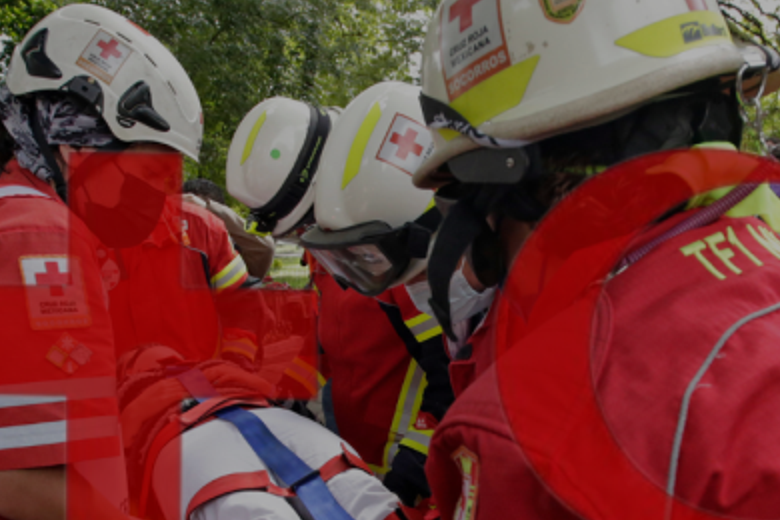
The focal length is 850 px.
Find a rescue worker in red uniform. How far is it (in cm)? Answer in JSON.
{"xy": [349, 321], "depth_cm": 134.7}
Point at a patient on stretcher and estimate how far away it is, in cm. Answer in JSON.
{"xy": [281, 517], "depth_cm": 112.5}
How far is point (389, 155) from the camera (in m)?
1.222
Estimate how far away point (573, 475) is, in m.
0.493
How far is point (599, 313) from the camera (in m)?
0.522
